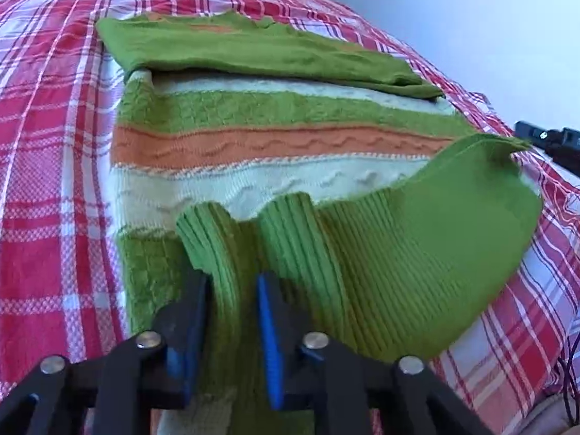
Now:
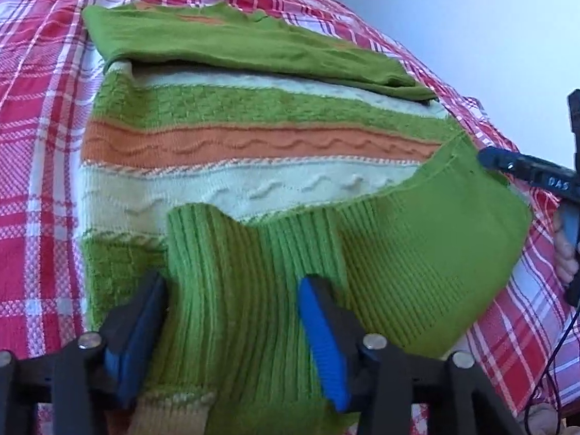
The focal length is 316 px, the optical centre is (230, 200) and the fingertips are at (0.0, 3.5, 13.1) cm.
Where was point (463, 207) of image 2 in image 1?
[472, 197]
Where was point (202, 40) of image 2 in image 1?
[215, 48]
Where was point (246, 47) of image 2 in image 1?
[258, 53]
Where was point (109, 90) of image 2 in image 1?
[132, 97]
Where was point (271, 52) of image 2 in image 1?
[282, 57]
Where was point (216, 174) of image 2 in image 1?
[240, 173]
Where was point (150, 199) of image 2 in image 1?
[180, 198]
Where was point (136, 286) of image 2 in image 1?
[171, 277]
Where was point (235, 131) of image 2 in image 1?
[255, 133]
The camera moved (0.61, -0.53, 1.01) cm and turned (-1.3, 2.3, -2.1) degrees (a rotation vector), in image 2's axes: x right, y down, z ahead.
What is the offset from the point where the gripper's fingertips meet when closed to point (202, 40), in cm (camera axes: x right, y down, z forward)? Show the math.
Same point in image 1: (215, 48)
Lens distortion: too large to triangulate
Depth ~ 26.0 cm
Right of the camera ~ -2.5 cm
Down from the camera ~ -14.5 cm
Offset = (right, down, depth) - fingertips = (-2.5, -14.5, 26.0) - (0.0, 3.5, 13.1) = (-2.5, -18.0, 12.9) cm
Would closing now pinch that exact spot? no
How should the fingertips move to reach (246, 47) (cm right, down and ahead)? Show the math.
Same point in image 1: (258, 53)
Lens distortion: too large to triangulate
Depth ~ 26.6 cm
Right of the camera ~ 1.5 cm
Down from the camera ~ -14.0 cm
Offset = (right, down, depth) - fingertips = (1.5, -14.0, 26.6) - (0.0, 3.5, 13.1) = (1.5, -17.5, 13.5) cm
Would closing now pinch that exact spot? no
